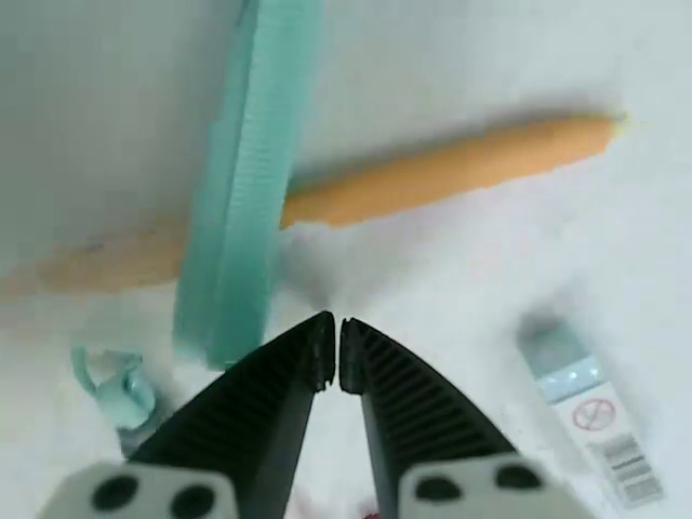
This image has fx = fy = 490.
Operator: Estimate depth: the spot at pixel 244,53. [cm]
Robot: Its depth is about 10.8 centimeters.
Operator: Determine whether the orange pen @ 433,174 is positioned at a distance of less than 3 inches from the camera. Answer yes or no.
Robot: no
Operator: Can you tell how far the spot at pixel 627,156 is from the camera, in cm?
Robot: That's 12.2 centimeters.
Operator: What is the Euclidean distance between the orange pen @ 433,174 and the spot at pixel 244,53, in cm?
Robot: It's about 5.1 centimeters.
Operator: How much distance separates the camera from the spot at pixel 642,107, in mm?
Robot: Around 117 millimeters.
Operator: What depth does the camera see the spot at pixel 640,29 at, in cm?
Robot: Its depth is about 11.0 centimeters.
